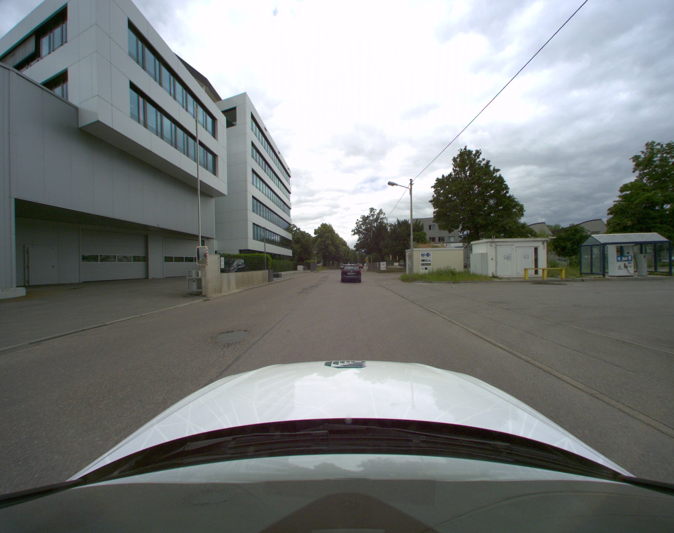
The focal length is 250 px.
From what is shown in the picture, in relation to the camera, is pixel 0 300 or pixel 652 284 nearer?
pixel 0 300

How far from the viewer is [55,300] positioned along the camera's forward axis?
9520 mm

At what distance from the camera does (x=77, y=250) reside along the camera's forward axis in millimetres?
16422

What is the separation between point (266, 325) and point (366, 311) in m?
3.32

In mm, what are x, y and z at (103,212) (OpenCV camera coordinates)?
(-13363, -2916, 14166)

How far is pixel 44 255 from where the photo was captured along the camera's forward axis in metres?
14.9

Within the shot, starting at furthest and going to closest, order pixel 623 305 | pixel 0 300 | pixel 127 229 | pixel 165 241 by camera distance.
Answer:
1. pixel 165 241
2. pixel 127 229
3. pixel 0 300
4. pixel 623 305

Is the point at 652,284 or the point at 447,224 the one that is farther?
the point at 447,224

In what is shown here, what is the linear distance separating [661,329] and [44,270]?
26.1 metres

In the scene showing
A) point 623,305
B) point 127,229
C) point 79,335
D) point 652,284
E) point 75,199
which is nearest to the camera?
point 79,335

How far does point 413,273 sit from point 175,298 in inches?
649

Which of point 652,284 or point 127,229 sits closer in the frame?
point 652,284

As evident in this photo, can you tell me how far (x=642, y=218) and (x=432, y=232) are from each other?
3757 centimetres

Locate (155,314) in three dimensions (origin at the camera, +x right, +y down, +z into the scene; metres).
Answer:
(-5.94, 1.56, 8.04)

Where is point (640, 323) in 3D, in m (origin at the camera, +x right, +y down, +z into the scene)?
(6.74, 1.30, 5.69)

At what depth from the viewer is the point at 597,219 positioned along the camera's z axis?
183 ft

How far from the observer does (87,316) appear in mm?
7380

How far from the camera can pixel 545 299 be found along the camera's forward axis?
9.57 meters

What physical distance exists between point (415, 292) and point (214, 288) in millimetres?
10505

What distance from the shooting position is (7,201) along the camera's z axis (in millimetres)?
10143

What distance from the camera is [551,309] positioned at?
25.2ft

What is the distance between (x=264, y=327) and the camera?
639 centimetres

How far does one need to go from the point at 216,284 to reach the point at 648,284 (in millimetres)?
24530
